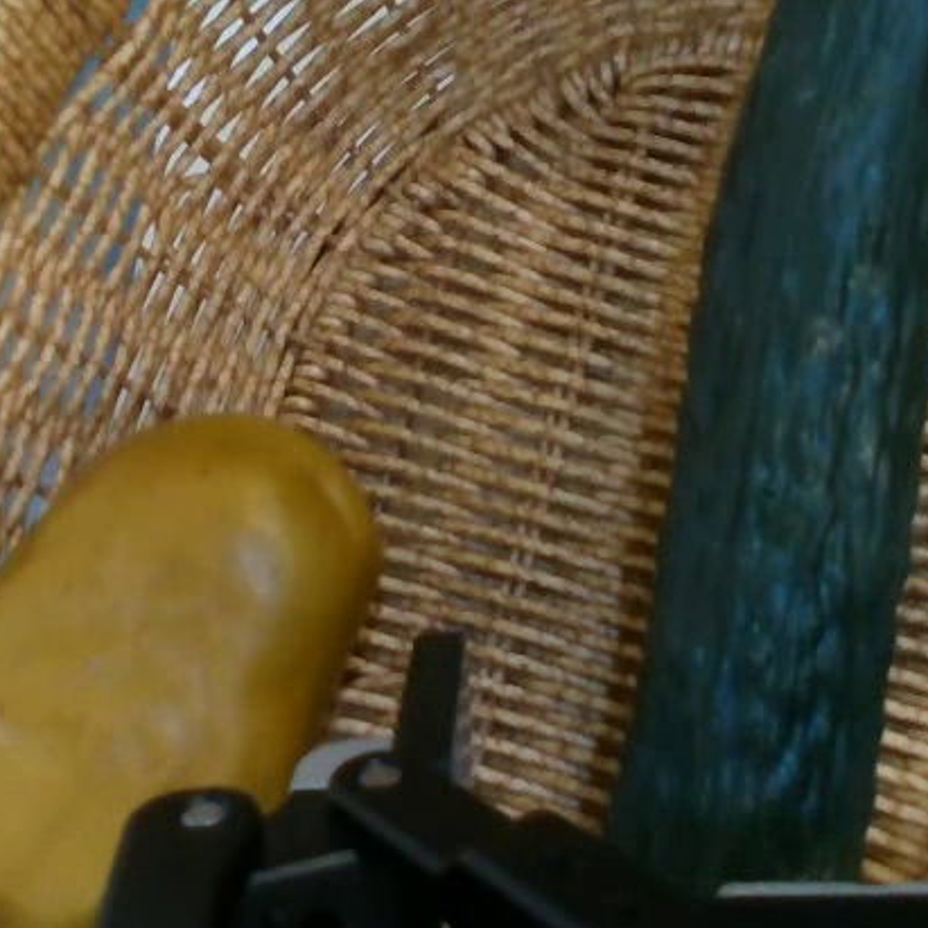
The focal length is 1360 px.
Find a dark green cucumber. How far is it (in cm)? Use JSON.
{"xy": [816, 412], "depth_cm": 19.0}
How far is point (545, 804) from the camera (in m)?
0.233
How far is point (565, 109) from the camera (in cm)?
27.0
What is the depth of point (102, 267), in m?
0.245
